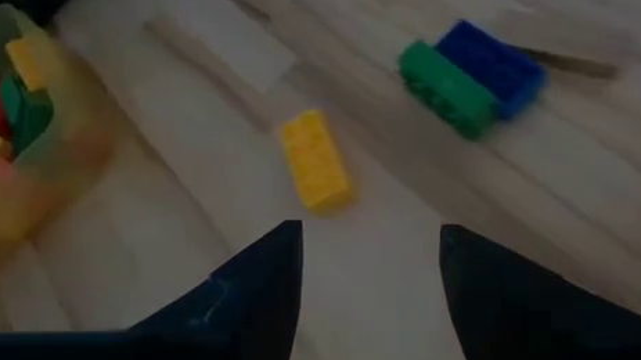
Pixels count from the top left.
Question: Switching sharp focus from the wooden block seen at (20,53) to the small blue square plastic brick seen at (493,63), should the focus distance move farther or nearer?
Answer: Nearer

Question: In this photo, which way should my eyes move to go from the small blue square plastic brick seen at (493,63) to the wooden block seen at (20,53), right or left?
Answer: Left

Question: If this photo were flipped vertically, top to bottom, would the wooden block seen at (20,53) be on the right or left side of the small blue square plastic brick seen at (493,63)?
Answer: Left

